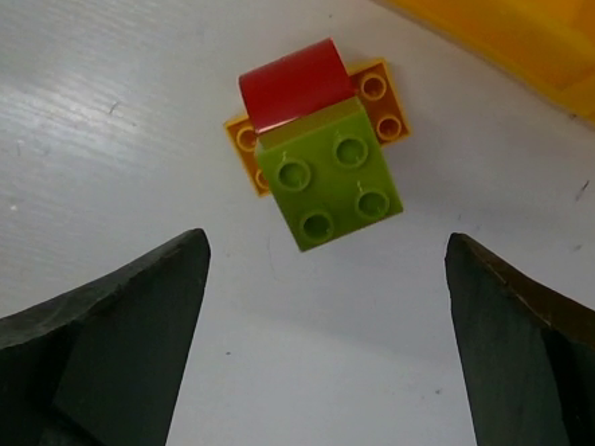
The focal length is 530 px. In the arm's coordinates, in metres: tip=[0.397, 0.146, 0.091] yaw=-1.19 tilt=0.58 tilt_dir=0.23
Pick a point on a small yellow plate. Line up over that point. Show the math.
Small yellow plate: at (382, 105)
Where the gripper would land: (325, 242)
Offset right in the image: about 0.025 m
Offset up in the image: about 0.030 m
Image right, in the arm's axes = (cos(yaw), sin(yaw)) = (cos(-1.19), sin(-1.19)) = (0.372, -0.928)
Image up, in the arm's axes = (-sin(yaw), cos(yaw)) = (0.928, 0.372)
Move = offset right * image right + offset up * image up = 0.025 * (0.372, -0.928) + 0.030 * (0.928, 0.372) = (0.037, -0.012) m
Goal = tip + move = (0.397, 0.146) + (0.037, -0.012) = (0.434, 0.134) m
Distance to move = sqrt(0.037^2 + (-0.012)^2) = 0.039 m
Lined up already (within 0.02 m)? 0.039 >= 0.02, so no
